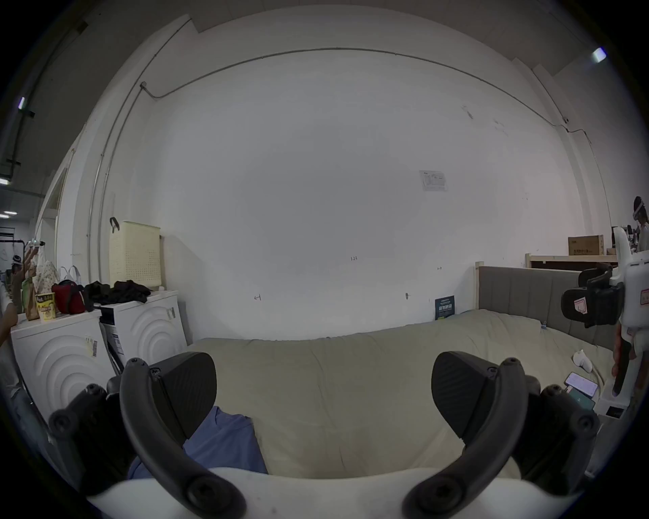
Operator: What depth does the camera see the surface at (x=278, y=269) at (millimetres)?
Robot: Maybe 1196 millimetres.
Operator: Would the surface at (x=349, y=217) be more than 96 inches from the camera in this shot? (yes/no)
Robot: no
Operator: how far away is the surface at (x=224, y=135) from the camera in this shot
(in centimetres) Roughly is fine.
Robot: Somewhere near 120 centimetres.
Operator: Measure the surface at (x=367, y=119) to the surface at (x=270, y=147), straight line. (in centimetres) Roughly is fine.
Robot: approx 77 centimetres
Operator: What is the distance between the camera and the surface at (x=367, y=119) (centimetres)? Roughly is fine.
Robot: Close to 120 centimetres.
